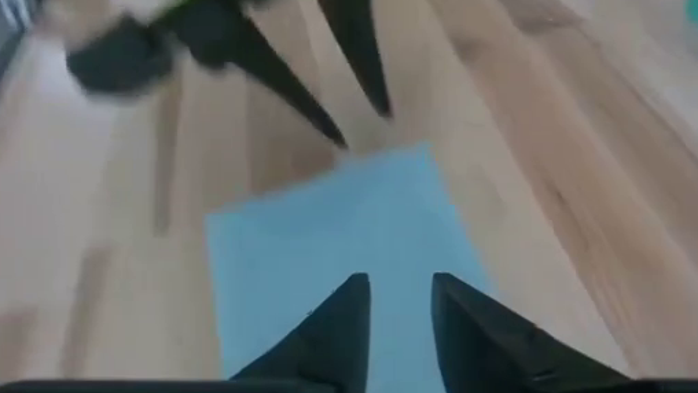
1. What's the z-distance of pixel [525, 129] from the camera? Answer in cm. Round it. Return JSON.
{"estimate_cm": 23}
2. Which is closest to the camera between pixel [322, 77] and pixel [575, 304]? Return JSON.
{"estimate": "pixel [575, 304]"}
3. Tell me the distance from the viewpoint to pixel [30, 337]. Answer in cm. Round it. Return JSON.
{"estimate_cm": 20}
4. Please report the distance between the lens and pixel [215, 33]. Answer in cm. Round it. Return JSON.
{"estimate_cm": 19}
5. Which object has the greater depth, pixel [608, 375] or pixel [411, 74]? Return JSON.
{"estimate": "pixel [411, 74]"}
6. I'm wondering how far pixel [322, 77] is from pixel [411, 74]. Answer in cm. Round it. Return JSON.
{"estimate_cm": 6}
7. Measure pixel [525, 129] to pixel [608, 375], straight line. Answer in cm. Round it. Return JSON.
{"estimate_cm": 19}
